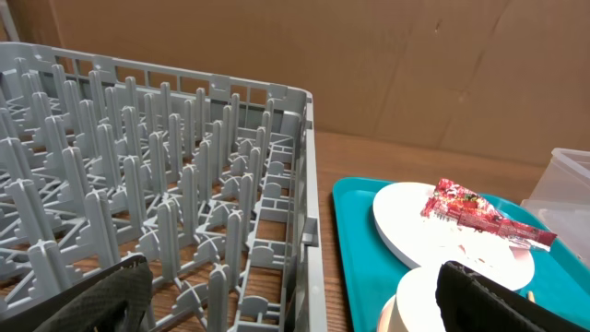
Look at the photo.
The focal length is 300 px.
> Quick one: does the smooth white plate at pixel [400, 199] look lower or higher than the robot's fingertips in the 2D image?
higher
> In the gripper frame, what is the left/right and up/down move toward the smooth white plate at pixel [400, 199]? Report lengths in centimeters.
right: 15, down: 15
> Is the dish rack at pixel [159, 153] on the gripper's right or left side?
left
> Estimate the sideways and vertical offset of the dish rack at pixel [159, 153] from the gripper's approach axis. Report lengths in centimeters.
left: 15, down: 6
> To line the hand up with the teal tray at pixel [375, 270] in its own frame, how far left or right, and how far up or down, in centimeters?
right: 8, down: 17
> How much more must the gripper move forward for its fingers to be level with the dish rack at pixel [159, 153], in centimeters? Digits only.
22
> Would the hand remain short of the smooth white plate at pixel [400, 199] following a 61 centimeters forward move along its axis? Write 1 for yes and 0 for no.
0
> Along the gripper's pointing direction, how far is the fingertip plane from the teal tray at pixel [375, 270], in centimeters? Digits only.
16
